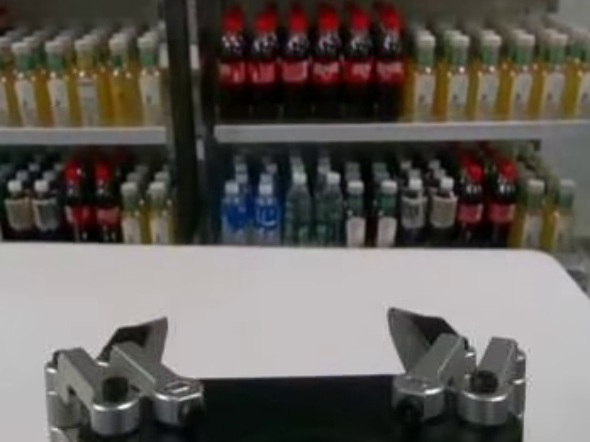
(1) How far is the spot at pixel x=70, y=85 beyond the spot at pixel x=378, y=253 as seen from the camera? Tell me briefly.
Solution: About 0.672 meters further away.
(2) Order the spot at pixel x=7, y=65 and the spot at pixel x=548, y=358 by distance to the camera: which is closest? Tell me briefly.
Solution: It's the spot at pixel x=548, y=358.
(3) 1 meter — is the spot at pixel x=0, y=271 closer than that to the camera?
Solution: Yes.
